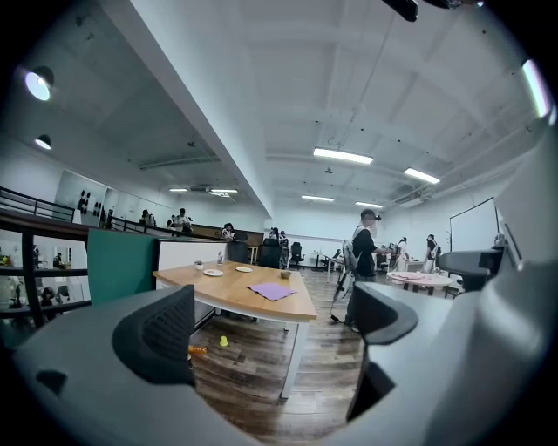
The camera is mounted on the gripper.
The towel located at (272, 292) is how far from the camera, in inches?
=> approx. 30.2 in
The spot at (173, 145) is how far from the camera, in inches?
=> approx. 116.7 in
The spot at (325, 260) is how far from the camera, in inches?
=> approx. 207.5 in
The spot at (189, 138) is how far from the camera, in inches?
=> approx. 107.4 in
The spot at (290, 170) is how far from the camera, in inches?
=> approx. 162.0 in
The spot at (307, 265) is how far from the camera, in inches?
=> approx. 215.8 in
